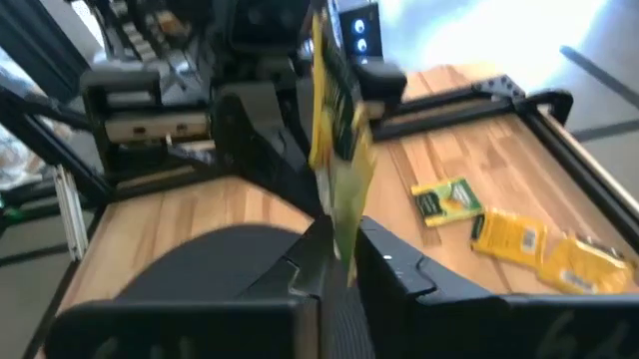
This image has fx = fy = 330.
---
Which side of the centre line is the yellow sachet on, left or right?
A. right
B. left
A.
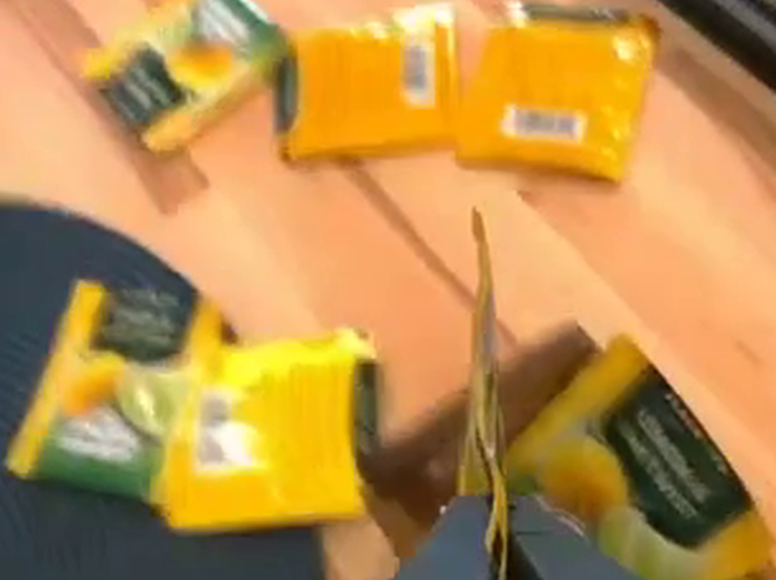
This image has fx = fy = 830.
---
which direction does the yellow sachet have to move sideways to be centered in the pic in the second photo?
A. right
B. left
B.
